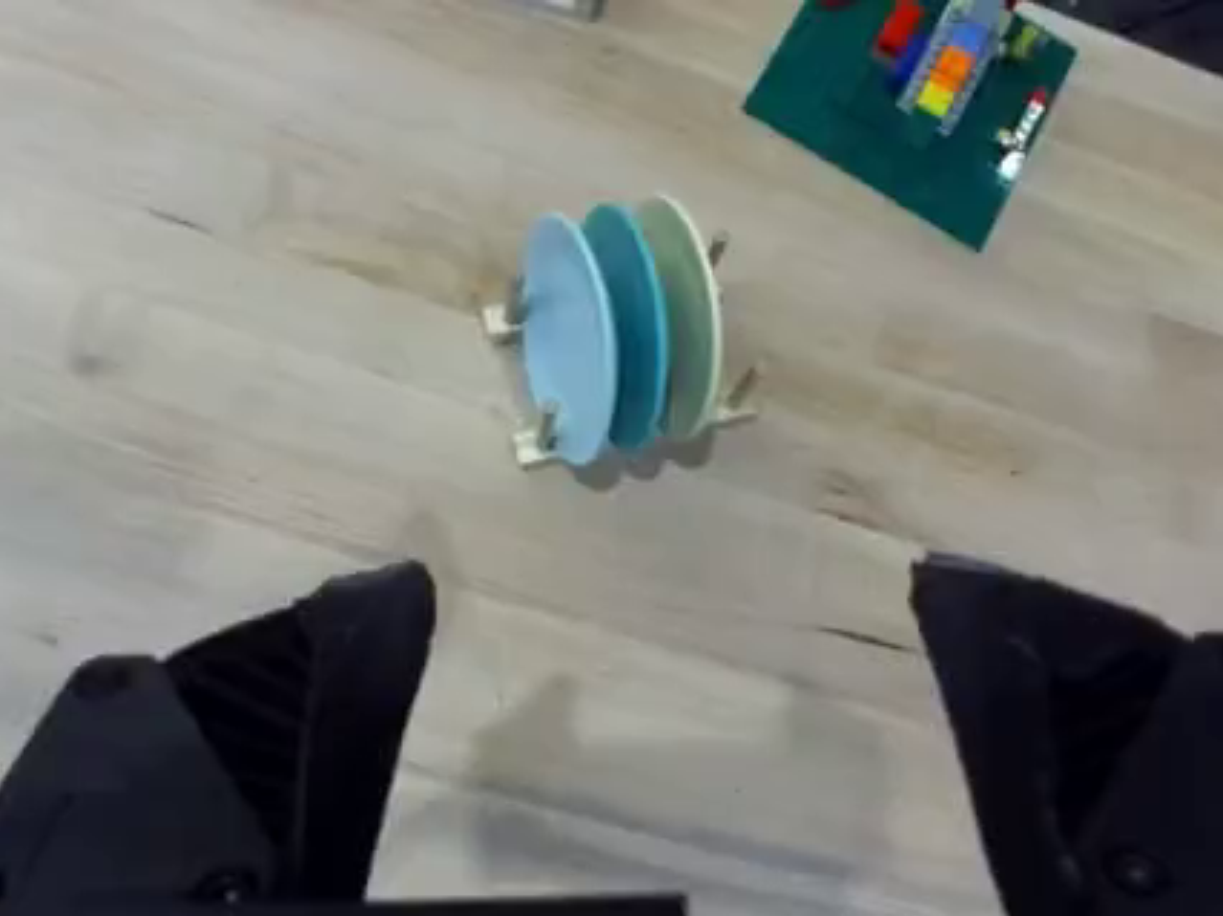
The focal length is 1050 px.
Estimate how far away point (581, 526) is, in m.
0.531
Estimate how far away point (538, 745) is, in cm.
50.3
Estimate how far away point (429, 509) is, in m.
0.518
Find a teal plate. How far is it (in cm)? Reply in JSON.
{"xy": [633, 317], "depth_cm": 45.1}
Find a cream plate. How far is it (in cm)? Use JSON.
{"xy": [690, 302], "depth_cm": 45.3}
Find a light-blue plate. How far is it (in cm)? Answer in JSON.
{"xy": [569, 334], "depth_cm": 46.2}
